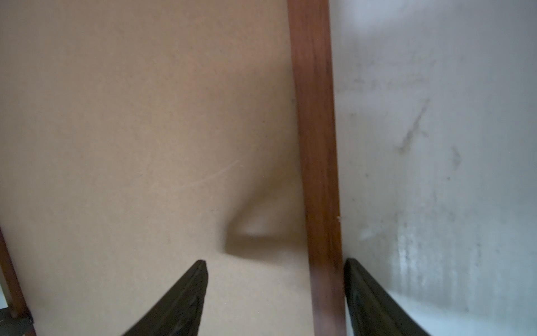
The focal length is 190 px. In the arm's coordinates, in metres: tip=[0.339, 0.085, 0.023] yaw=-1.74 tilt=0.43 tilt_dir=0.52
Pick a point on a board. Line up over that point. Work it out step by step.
Board: pixel (145, 116)
Spot straight below the gripper: (279, 253)
Offset right in the picture ≈ -0.082 m
Offset up in the picture ≈ 0.074 m
Picture right, in the arm's axes = (cos(yaw), sin(yaw)) = (cos(-1.74), sin(-1.74)) = (-0.168, -0.986)
Picture up, in the arm's axes = (-sin(yaw), cos(yaw)) = (0.986, -0.168)
Move = offset right * picture right + offset up * picture up = -0.082 * (-0.168, -0.986) + 0.074 * (0.986, -0.168) = (0.087, 0.068) m
Goal = tip + move = (0.339, 0.085) + (0.087, 0.068) = (0.426, 0.153) m
Length of the move = sqrt(0.087^2 + 0.068^2) = 0.110 m
Lined up before the move (within 0.02 m)? 0.110 >= 0.02, so no
